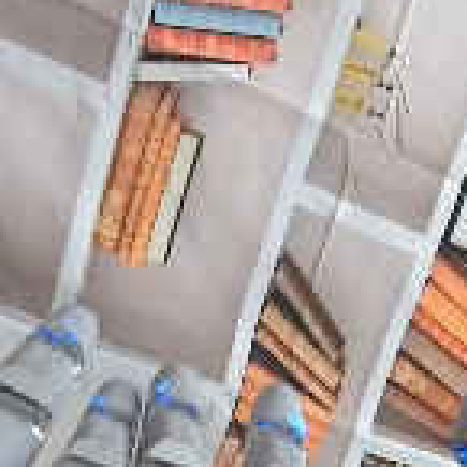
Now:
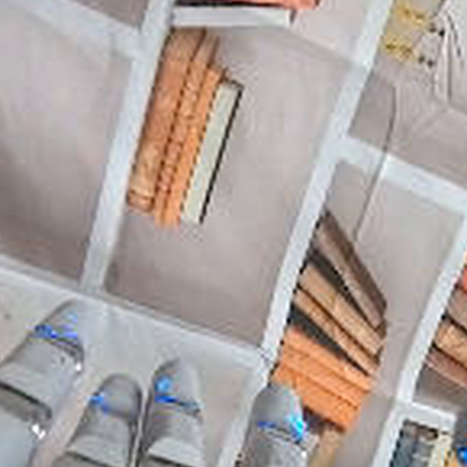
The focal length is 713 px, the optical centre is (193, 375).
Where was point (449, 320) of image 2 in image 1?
[404, 356]
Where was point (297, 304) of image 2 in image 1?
[259, 340]
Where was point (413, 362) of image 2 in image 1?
[371, 396]
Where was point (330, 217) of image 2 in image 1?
[288, 258]
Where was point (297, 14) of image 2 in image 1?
[254, 70]
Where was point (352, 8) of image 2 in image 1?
[306, 64]
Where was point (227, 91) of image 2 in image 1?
[188, 140]
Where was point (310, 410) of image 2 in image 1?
hidden
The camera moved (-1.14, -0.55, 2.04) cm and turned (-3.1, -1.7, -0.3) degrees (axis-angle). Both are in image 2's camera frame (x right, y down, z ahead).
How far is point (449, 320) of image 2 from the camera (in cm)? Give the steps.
Match in image 1: (404, 356)
Lens distortion: small
With the camera's turn undone = (404, 356) rotated by (3.1, 1.7, 0.3) degrees = (428, 318)
Shift in x = 428 − 449 = -21 px
Pixels from centre = 428 − 193 = 235 px
Depth = (focal length × move right − pixels from centre × move ahead) ÷ shift = (713 × (-1.14) − 235 × 2.04) ÷ (-21) = (-812.82 − 479.4) ÷ (-21) = -1292.22 ÷ (-21) = 61.5 cm
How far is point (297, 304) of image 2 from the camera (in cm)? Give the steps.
Match in image 1: (259, 340)
Lens distortion: small, but non-square pixels can throw off triangulation
Estimated depth ≈ 58.3 cm
